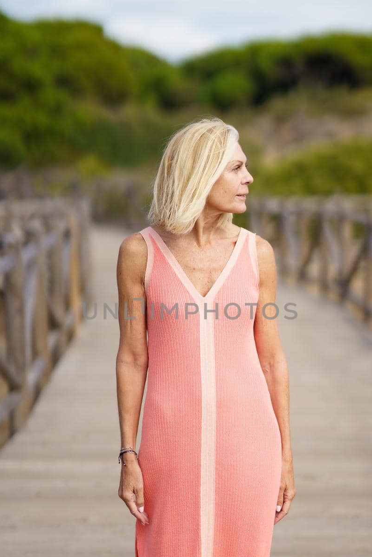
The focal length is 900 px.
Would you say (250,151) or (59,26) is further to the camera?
(59,26)

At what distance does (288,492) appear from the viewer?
84.6 inches

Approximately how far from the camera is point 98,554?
10.6ft

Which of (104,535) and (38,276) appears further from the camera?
(38,276)

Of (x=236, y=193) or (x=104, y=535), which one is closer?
(x=236, y=193)

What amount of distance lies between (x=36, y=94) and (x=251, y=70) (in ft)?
94.8

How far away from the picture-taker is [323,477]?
4.13 metres

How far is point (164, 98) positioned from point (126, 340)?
53261mm

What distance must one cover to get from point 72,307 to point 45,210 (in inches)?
145

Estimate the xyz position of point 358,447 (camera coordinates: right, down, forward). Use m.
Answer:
(0.89, 0.88, 4.61)

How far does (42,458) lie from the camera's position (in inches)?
175

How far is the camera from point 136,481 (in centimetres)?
204

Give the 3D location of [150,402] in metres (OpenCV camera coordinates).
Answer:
(-0.08, 0.28, 2.03)

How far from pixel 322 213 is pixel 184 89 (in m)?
45.2

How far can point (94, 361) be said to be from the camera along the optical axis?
22.9 ft

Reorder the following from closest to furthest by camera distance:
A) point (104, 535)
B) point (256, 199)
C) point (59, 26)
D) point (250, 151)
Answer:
point (104, 535) → point (256, 199) → point (250, 151) → point (59, 26)

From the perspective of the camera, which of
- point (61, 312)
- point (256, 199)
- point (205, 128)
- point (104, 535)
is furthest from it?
point (256, 199)

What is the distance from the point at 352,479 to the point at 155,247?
7.88 ft

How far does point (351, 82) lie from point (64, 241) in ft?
174

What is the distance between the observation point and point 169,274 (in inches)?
80.1

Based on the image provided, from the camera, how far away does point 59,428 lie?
5.04m

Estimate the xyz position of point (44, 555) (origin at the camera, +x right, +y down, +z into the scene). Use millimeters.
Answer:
(-511, 1005, 3213)

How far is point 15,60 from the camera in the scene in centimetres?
2990
